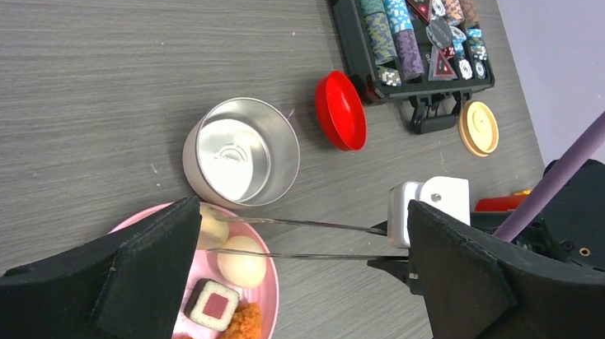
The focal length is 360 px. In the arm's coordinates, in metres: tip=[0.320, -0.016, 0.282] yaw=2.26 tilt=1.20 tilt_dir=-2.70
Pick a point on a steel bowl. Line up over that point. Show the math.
Steel bowl: at (241, 156)
Spot straight below the gripper: (170, 234)
Gap right in the image ≈ 0.071 m
Gap up in the image ≈ 0.093 m
Image right, in the arm's axes = (cos(yaw), sin(yaw)) = (cos(2.26), sin(2.26)) = (-0.636, 0.772)
Image up, in the arm's axes = (-sin(yaw), cos(yaw)) = (-0.772, -0.636)
Move = gap right × image right + gap up × image up = 0.071 × (-0.636, 0.772) + 0.093 × (-0.772, -0.636) = (-0.117, -0.004) m
Target = tip + move = (0.320, -0.016) + (-0.117, -0.004) = (0.203, -0.020) m
Distance to move = √((-0.117)² + (-0.004)²) = 0.117 m
Lined up to begin with (within 0.02 m)? 0.117 ≥ 0.02, so no
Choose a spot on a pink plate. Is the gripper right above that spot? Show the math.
Pink plate: at (263, 294)
Spot straight below the gripper: (170, 234)
Gap right in the image ≈ 0.103 m
Gap up in the image ≈ -0.064 m
Image right, in the arm's axes = (cos(yaw), sin(yaw)) = (cos(2.26), sin(2.26)) = (-0.636, 0.772)
Image up, in the arm's axes = (-sin(yaw), cos(yaw)) = (-0.772, -0.636)
Move = gap right × image right + gap up × image up = 0.103 × (-0.636, 0.772) + (-0.064) × (-0.772, -0.636) = (-0.016, 0.120) m
Target = tip + move = (0.320, -0.016) + (-0.016, 0.120) = (0.304, 0.104) m
Distance to move = √((-0.016)² + 0.120²) = 0.121 m
Lined up (within 0.02 m)? 0.121 ≥ 0.02, so no
